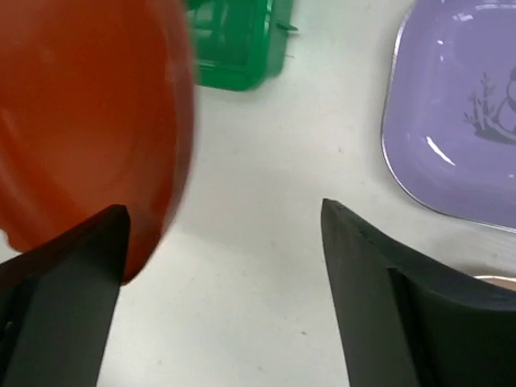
The lateral offset of the lavender plate at (x=493, y=95) from the gripper fingertips is 160 mm right.
The along-axis distance from the fingertips to the lavender plate at (x=493, y=95) works out to 116 mm.
